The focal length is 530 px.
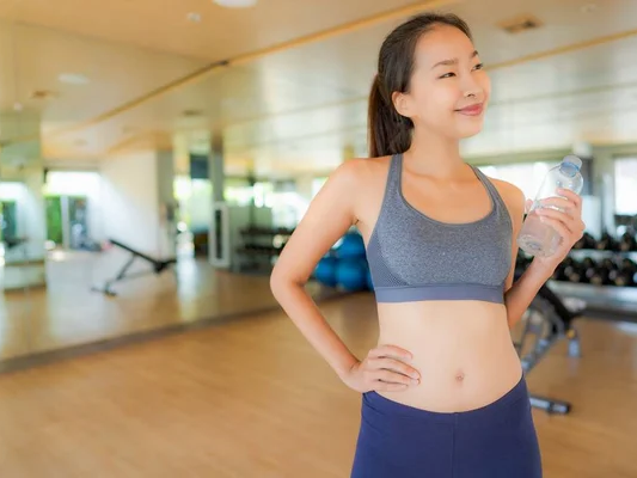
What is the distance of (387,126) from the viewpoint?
1020mm

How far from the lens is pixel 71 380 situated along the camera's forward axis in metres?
3.62

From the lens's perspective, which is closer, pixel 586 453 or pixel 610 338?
pixel 586 453

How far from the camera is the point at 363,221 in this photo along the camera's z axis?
2.92 ft

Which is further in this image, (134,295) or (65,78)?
(134,295)

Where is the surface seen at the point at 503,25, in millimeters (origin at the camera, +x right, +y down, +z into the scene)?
(1399, -1610, 3949)

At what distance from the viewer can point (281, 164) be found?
8313 mm

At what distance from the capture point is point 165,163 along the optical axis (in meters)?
7.23

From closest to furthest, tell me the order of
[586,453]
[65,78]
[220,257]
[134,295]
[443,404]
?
[443,404], [586,453], [65,78], [134,295], [220,257]

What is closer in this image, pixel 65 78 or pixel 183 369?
pixel 183 369

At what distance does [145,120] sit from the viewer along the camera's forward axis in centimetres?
664

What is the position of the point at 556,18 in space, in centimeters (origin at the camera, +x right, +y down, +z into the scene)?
(173, -160, 379)

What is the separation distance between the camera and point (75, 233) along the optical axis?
5.85m

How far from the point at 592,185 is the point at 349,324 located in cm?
408

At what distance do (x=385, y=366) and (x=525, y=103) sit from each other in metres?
6.28

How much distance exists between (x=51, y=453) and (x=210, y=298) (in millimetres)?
3510

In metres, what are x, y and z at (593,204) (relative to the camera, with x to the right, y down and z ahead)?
(3.57, -0.44, 6.79)

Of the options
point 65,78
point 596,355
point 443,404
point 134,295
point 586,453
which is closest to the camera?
point 443,404

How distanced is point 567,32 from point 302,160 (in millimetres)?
4168

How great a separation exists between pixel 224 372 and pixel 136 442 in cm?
112

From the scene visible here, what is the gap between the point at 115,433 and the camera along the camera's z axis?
9.04 ft

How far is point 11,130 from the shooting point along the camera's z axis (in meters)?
4.42

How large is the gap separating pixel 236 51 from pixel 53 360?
2.96 metres
